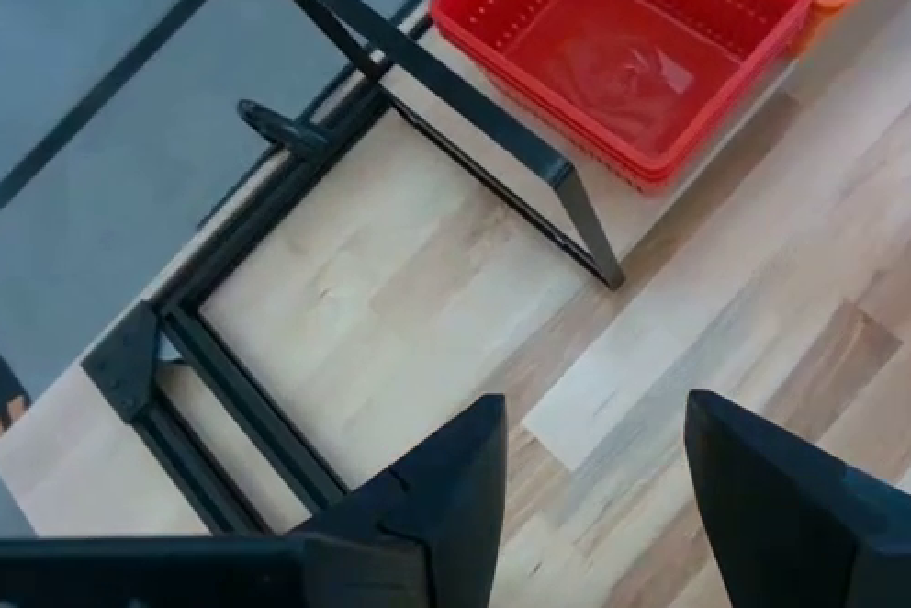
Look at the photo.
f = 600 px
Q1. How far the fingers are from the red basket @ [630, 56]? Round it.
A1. roughly 30 centimetres

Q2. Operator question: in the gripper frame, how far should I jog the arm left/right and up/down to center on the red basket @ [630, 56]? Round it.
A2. 4 centimetres to the right / 8 centimetres up

